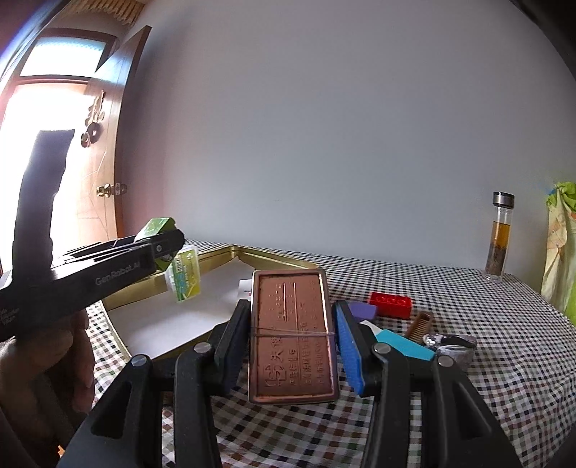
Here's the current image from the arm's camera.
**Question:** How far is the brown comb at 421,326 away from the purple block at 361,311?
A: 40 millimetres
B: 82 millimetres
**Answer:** B: 82 millimetres

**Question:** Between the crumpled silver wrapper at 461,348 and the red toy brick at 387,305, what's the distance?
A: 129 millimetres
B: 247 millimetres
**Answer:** A: 129 millimetres

